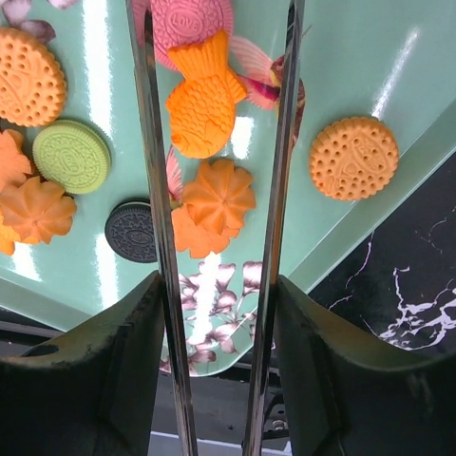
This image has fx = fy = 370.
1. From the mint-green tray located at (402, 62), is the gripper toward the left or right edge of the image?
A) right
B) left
B)
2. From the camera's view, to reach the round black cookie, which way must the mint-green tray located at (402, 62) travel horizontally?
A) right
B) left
B)
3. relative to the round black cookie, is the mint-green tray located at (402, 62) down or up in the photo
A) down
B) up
B)
